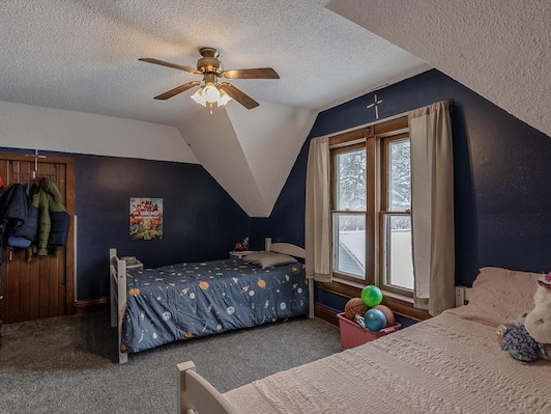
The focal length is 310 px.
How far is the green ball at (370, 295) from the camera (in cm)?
278.3
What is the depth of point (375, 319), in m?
2.574
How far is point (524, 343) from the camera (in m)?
1.447
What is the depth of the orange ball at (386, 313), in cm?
270.0
